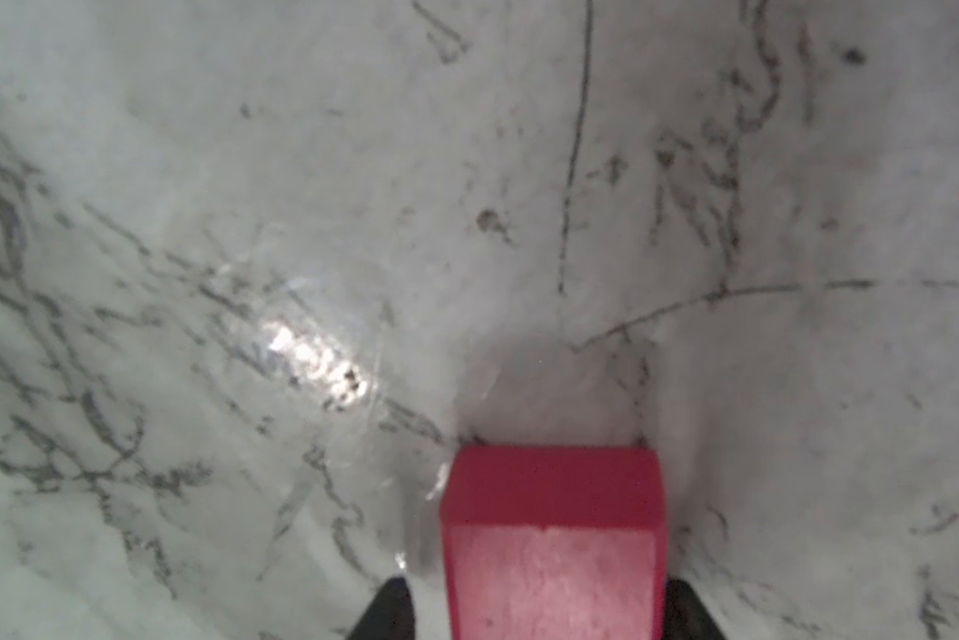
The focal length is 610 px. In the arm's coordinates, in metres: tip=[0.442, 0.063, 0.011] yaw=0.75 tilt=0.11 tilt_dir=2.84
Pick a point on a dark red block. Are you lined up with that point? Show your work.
Dark red block: pixel (549, 515)
Where the gripper would land: (525, 621)
Gap right in the picture ≈ 0.004 m
Gap up in the picture ≈ 0.025 m
Picture right, in the arm's axes = (cos(yaw), sin(yaw)) = (cos(0.75), sin(0.75)) = (0.732, 0.682)
Picture up, in the arm's axes = (-sin(yaw), cos(yaw)) = (-0.682, 0.732)
Move = gap right * picture right + gap up * picture up = 0.004 * (0.732, 0.682) + 0.025 * (-0.682, 0.732) = (-0.014, 0.021) m
Goal = tip + move = (0.442, 0.063) + (-0.014, 0.021) = (0.428, 0.084) m
Length of the move = sqrt((-0.014)^2 + 0.021^2) = 0.025 m
Lined up (within 0.02 m)? 0.025 >= 0.02, so no
